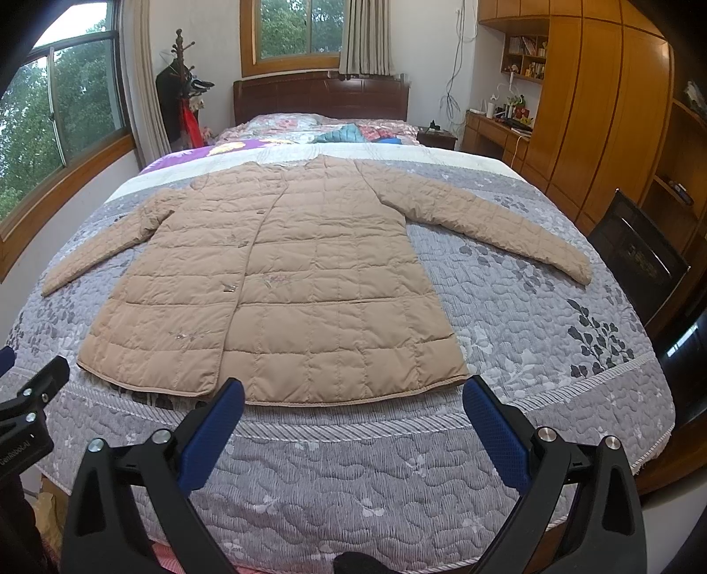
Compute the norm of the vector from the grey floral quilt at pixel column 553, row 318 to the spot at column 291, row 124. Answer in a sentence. The direct distance between the grey floral quilt at pixel column 553, row 318 and the spot at column 291, row 124 works out to 2449 millimeters.
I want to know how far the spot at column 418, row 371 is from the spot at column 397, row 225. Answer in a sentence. The 3D distance between the spot at column 418, row 371 and the spot at column 397, row 225 comes to 250 millimeters.
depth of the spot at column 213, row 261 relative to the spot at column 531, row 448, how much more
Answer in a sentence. The distance from the camera to the spot at column 213, row 261 minus the distance to the spot at column 531, row 448 comes out to 293 millimeters.
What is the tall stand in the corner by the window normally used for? It is normally used for hanging up coats, hats and bags.
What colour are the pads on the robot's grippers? The gripper pads are dark blue.
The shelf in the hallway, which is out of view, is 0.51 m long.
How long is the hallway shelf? 0.51 m
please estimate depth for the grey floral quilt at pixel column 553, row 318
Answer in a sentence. From the lens, the grey floral quilt at pixel column 553, row 318 is about 322 millimeters away.
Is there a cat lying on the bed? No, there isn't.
